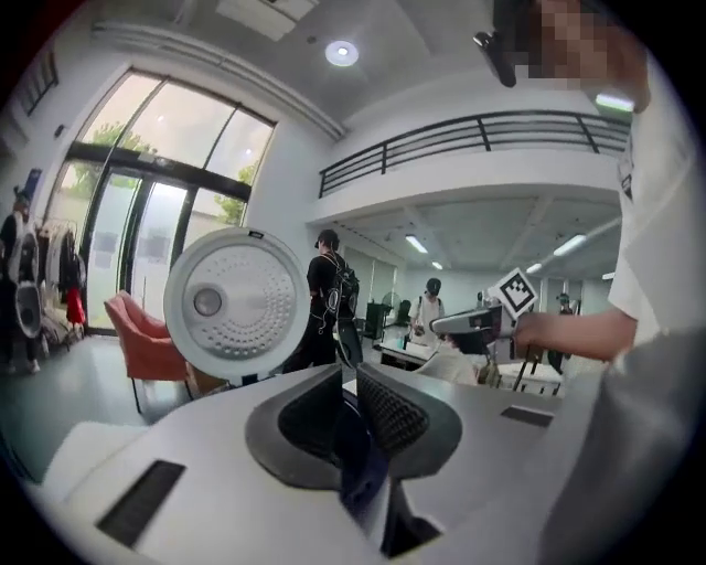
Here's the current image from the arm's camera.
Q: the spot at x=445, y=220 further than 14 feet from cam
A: No.
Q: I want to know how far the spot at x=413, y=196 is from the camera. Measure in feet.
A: ~6.2 feet.
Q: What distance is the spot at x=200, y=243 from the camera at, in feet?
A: ~0.7 feet.
